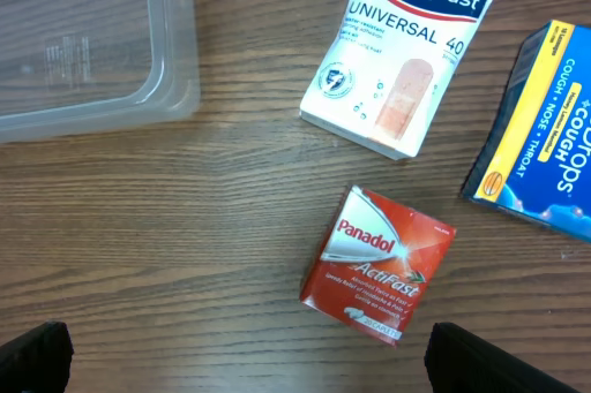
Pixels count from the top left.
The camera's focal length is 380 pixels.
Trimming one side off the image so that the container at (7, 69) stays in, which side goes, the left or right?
right
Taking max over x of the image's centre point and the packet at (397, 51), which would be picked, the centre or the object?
the object
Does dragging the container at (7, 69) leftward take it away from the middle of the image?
yes
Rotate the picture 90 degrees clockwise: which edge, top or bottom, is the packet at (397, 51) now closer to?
bottom
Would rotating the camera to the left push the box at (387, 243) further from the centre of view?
yes
